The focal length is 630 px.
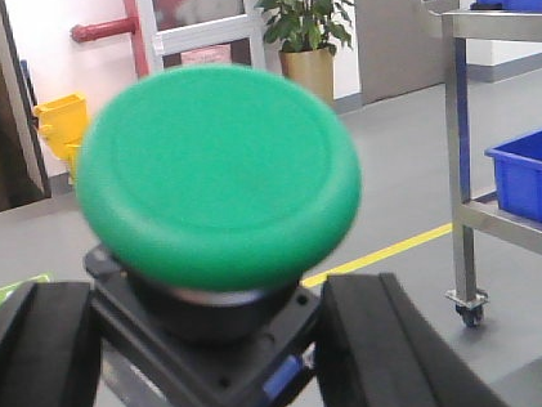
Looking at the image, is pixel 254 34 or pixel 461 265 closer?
pixel 461 265

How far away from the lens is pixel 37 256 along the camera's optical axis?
2.765 meters

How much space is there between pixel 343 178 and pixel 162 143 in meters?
0.027

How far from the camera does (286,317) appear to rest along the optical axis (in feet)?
0.379

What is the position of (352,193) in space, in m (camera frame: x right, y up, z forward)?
(0.012, 0.001, 0.095)

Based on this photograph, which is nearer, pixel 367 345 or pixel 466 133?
pixel 367 345

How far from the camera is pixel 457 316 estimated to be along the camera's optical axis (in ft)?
6.680

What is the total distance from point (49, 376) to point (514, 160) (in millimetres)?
1664

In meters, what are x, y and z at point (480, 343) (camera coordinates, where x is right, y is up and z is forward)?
(0.579, -0.386, 1.891)

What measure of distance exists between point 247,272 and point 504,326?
200.8 cm

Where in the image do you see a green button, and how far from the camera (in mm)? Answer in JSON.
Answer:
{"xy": [218, 177], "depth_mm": 94}

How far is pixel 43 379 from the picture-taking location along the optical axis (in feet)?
0.295

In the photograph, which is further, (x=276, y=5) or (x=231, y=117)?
(x=276, y=5)

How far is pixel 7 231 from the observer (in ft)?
10.174

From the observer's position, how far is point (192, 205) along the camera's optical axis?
0.294 ft

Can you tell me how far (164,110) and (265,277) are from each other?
0.032m

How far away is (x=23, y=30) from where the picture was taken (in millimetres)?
3199

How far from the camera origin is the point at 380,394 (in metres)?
0.087
